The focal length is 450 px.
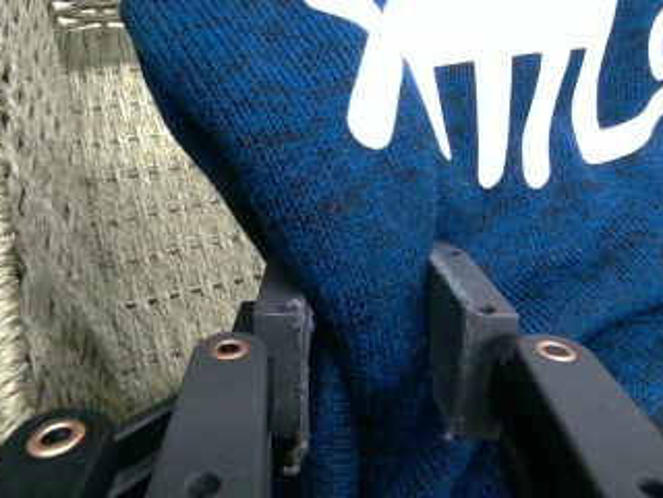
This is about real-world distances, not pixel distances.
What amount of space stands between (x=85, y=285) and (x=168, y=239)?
68 mm

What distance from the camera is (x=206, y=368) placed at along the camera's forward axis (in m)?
0.066

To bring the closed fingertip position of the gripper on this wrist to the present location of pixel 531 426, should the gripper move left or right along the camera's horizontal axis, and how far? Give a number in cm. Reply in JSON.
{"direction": "right", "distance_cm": 2.0}

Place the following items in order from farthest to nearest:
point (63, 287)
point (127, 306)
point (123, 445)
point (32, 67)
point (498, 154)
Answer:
point (127, 306) → point (32, 67) → point (63, 287) → point (498, 154) → point (123, 445)

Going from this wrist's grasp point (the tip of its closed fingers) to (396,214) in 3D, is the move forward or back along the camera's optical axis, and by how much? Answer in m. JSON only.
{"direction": "back", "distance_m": 0.027}

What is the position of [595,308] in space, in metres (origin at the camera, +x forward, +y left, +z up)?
(0.115, -0.067, -0.015)

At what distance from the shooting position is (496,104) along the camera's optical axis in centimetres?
11.2

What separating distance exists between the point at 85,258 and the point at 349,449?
14.7 centimetres

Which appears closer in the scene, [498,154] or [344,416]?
[344,416]

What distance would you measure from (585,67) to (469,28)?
2.49 inches

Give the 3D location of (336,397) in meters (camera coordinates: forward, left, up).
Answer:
(0.087, -0.001, -0.029)

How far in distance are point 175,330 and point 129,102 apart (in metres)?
0.145

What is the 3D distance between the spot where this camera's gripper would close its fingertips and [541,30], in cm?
8.0

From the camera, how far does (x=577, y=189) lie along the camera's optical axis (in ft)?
0.429

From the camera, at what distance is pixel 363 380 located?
0.283 ft

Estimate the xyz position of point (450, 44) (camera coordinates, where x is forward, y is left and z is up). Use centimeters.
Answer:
(10.0, -2.6, 4.5)

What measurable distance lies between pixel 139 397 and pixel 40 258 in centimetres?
10.0

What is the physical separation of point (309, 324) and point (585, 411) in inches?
1.80

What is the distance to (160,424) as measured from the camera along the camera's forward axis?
68 mm

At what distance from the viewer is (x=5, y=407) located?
0.087 meters

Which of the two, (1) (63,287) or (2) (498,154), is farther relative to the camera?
(1) (63,287)

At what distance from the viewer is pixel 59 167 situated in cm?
17.2

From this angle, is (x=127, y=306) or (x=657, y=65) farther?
(x=127, y=306)

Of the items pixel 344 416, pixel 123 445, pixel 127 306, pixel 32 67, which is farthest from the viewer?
pixel 127 306

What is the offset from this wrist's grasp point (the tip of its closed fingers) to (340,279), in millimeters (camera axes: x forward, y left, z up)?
(-32, 6, 2)

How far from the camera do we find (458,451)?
0.090 m

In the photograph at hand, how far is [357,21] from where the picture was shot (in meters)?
0.086
